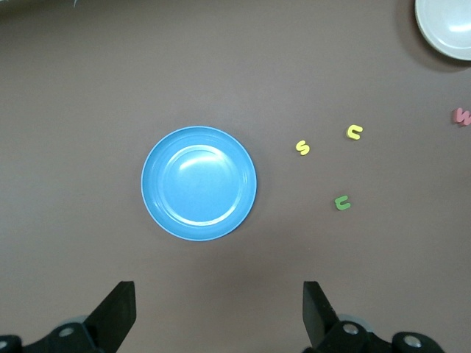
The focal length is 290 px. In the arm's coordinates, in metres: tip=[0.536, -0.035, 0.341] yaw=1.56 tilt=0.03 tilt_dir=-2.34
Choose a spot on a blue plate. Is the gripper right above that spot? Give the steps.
Blue plate: at (199, 180)
Spot straight below the gripper: (236, 201)
Offset right in the image ≈ -0.065 m
Offset up in the image ≈ 0.038 m
Image right, in the arm's axes = (cos(yaw), sin(yaw)) = (cos(1.56), sin(1.56)) = (0.011, 1.000)
Image up, in the arm's axes = (-sin(yaw), cos(yaw)) = (-1.000, 0.011)
Move = offset right × image right + offset up × image up = -0.065 × (0.011, 1.000) + 0.038 × (-1.000, 0.011) = (-0.039, -0.065) m
New position = tip + move = (0.536, -0.035) + (-0.039, -0.065) = (0.497, -0.100) m
Distance to move = √((-0.039)² + (-0.065)²) = 0.076 m
Lined up (within 0.02 m)? 0.076 ≥ 0.02, so no
